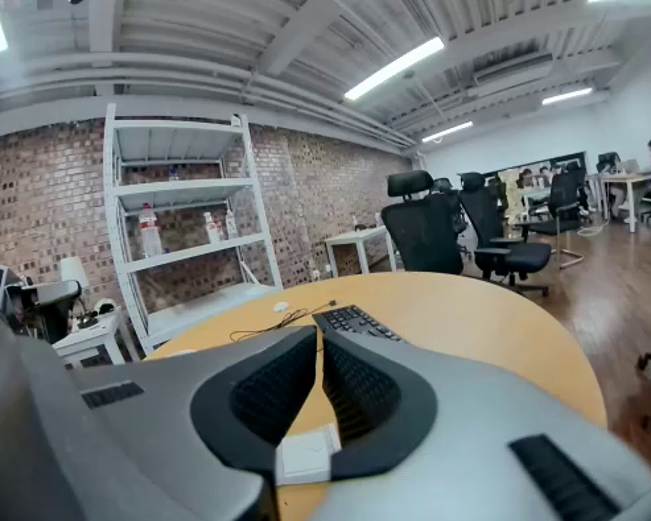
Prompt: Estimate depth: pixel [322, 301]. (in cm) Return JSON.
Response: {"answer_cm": 69.3}

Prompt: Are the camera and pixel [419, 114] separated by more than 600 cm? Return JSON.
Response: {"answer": false}

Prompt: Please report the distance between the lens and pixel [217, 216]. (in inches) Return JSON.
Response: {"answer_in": 67.1}

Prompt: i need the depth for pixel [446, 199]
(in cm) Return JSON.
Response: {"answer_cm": 120.6}

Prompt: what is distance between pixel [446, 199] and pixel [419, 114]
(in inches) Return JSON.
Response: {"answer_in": 125.6}

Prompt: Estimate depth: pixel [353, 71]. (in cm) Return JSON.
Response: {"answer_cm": 194.2}

